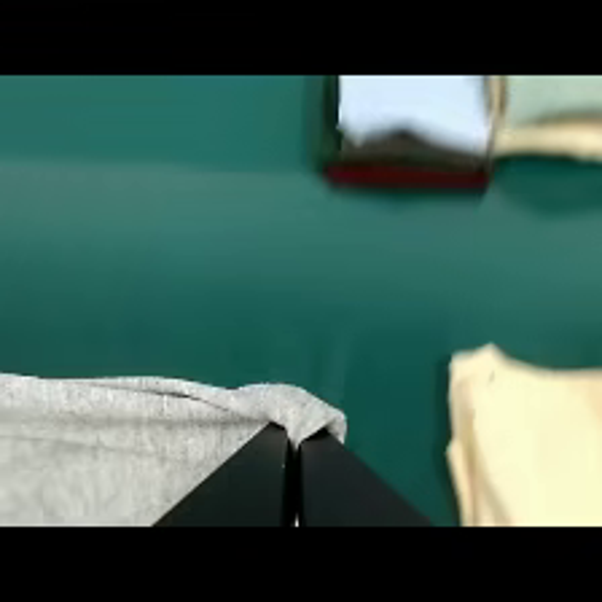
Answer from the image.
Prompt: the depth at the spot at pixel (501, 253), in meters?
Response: The depth is 0.652 meters.

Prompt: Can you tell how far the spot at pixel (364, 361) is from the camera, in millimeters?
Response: The spot at pixel (364, 361) sits about 622 millimeters away.

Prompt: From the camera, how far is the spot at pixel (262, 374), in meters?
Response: Roughly 0.626 meters from the viewpoint.

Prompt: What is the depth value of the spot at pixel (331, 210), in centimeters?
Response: Approximately 69.1 centimeters.

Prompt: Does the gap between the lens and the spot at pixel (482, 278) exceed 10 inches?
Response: Yes

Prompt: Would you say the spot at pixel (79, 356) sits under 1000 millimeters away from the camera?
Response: Yes

